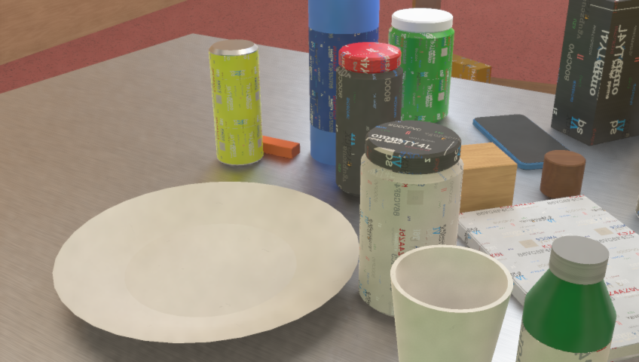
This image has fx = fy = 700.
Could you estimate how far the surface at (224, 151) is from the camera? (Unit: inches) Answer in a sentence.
The distance from the camera to the surface at (224, 151) is 30.8 inches.
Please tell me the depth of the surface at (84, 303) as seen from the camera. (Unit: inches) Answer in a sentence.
The surface at (84, 303) has a depth from the camera of 20.8 inches.
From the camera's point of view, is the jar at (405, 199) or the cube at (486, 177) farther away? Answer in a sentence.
Seen from the camera, of the cube at (486, 177) and the jar at (405, 199) the further one is the cube.
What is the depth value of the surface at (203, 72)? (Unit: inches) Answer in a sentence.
The surface at (203, 72) appears at a camera distance of 43.8 inches.
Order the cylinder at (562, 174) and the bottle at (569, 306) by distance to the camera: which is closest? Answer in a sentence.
For the cylinder at (562, 174) versus the bottle at (569, 306), closer to the camera is the bottle.
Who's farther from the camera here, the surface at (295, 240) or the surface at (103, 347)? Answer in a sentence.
Looking at the surface at (295, 240) and the surface at (103, 347), the one further back is the surface at (295, 240).
